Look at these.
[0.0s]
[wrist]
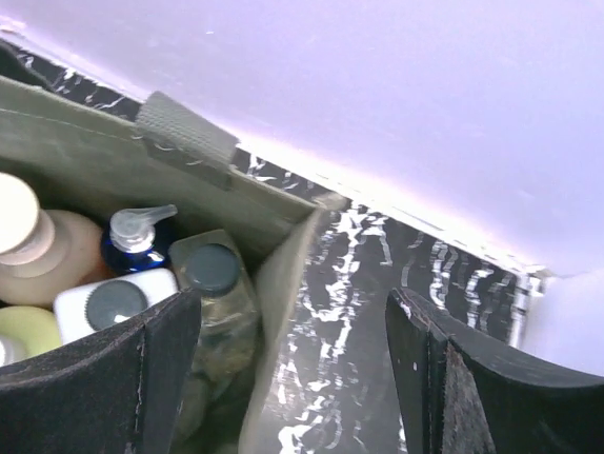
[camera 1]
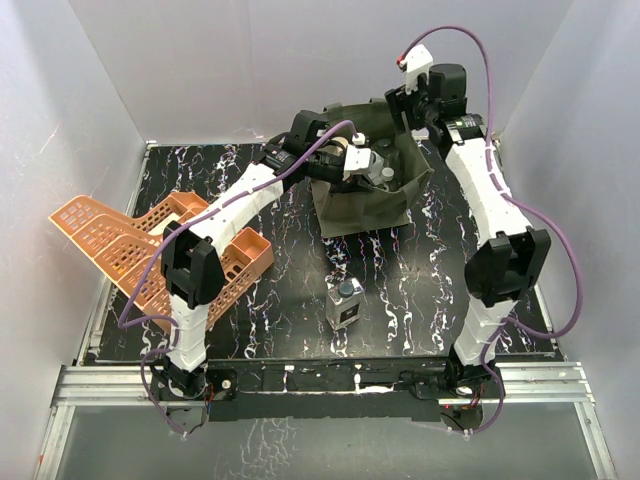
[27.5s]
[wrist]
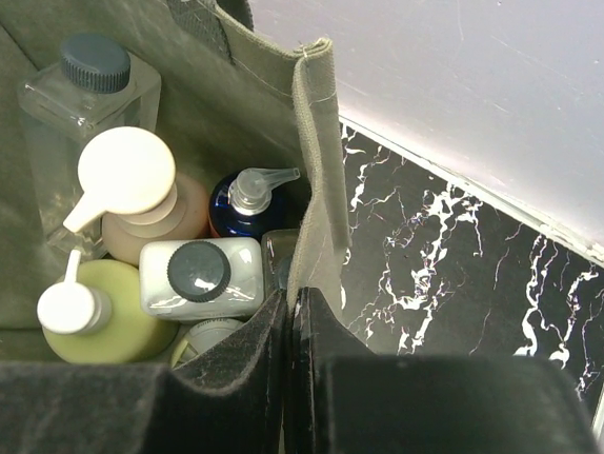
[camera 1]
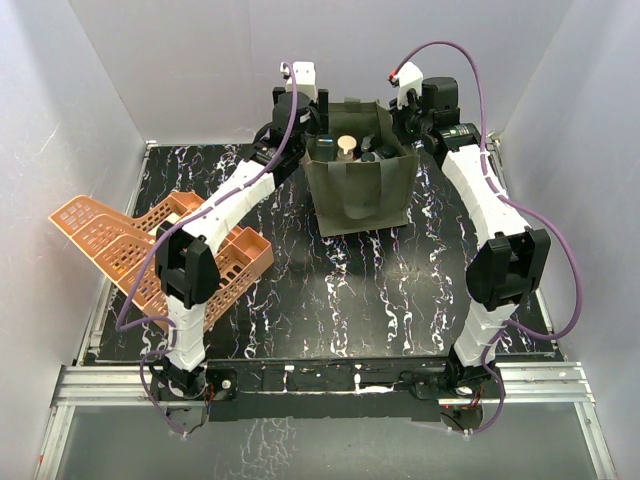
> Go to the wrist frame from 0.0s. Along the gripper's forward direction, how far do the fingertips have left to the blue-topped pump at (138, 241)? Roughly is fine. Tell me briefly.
About 10 cm along the axis.
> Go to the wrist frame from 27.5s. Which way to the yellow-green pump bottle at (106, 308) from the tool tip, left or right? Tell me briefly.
Looks like left.
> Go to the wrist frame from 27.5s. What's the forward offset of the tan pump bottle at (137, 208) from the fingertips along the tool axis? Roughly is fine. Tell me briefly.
Approx. 7 cm.
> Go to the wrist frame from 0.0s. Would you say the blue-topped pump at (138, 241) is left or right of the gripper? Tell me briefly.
Easy: left.
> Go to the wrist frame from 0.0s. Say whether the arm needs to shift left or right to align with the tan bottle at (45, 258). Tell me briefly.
Left.
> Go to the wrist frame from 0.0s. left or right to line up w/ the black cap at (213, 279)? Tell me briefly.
Left, I think.
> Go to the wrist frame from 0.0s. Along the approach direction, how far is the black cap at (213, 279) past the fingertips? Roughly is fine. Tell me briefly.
About 8 cm, forward only.
